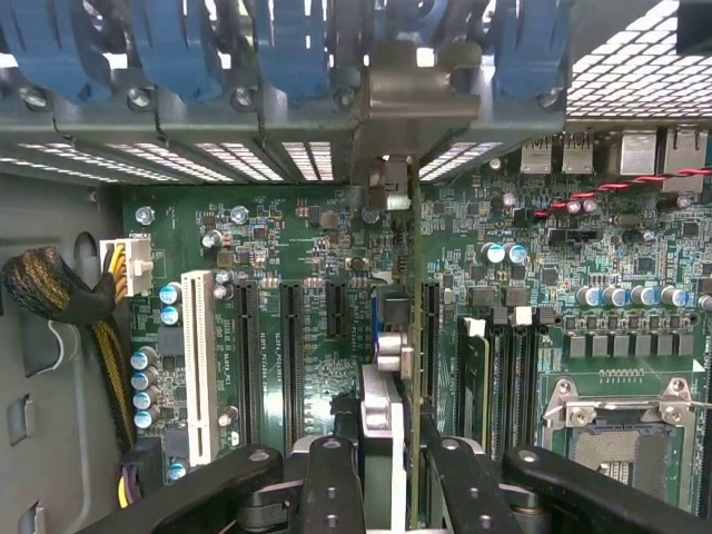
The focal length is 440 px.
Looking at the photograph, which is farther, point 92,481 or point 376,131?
point 92,481

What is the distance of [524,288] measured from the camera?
199mm

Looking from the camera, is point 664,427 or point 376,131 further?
point 664,427

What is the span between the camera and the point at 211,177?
0.171m

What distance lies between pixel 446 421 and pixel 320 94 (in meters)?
0.168

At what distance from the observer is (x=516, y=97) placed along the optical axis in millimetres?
86

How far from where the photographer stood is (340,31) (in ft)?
0.263

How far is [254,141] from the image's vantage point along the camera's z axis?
0.100 meters

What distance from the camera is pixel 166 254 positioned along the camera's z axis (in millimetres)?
196

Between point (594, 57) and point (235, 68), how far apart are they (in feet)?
0.278

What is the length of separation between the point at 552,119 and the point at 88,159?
4.75 inches

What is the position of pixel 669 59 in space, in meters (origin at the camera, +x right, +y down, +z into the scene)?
(0.077, -0.052, 0.106)

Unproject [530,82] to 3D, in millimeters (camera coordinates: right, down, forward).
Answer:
(32, -35, 80)

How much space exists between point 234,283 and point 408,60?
0.451 feet

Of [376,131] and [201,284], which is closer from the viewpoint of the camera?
[376,131]

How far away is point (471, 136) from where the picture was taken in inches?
3.80

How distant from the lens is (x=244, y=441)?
0.203 meters

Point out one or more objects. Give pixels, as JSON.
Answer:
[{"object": "gpu", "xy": [384, 423]}]
